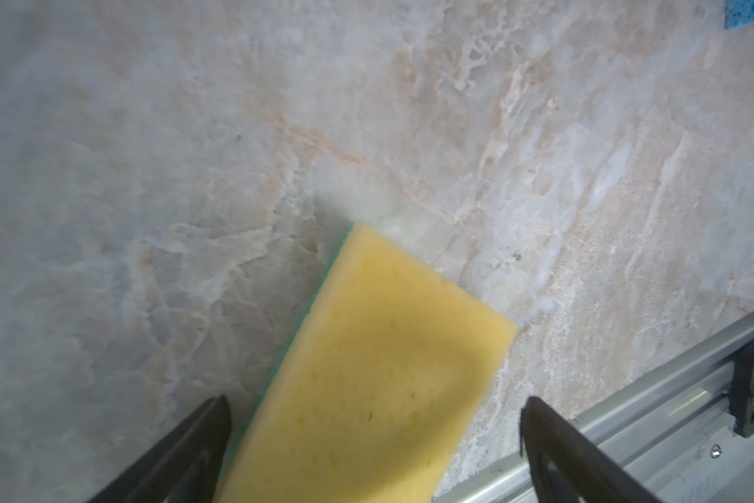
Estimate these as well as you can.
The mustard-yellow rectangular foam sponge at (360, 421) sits 8 millimeters from the gripper's fingertips.
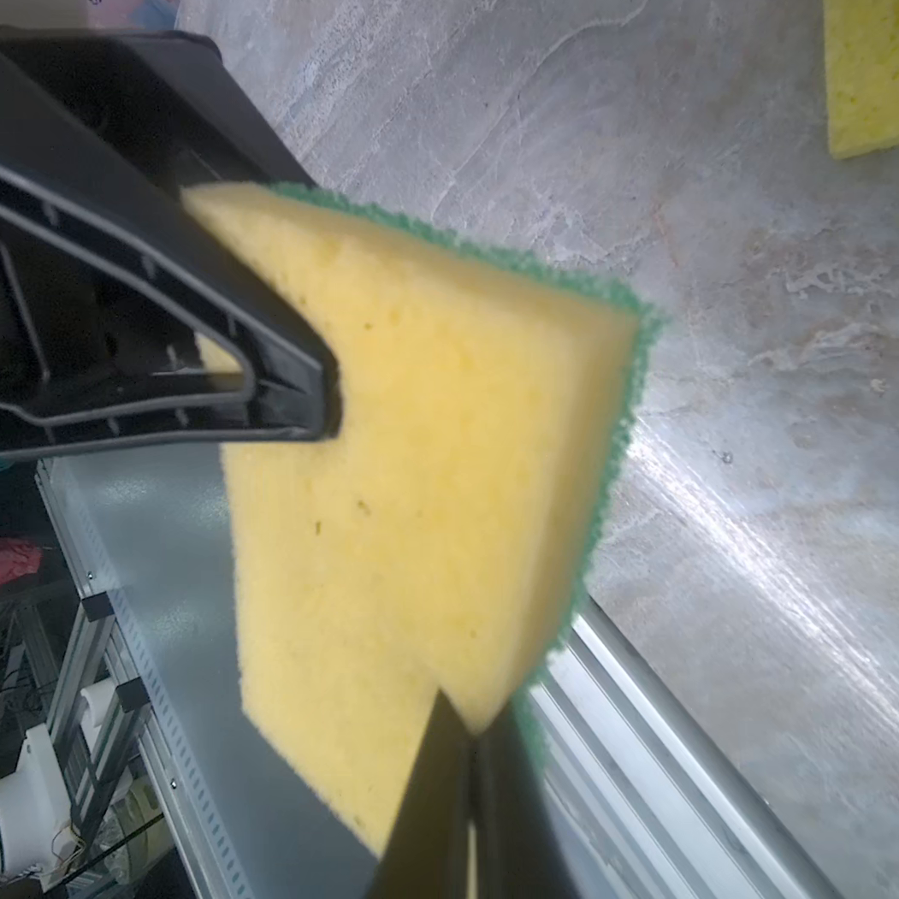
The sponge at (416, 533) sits 35 millimeters from the gripper's fingertips.
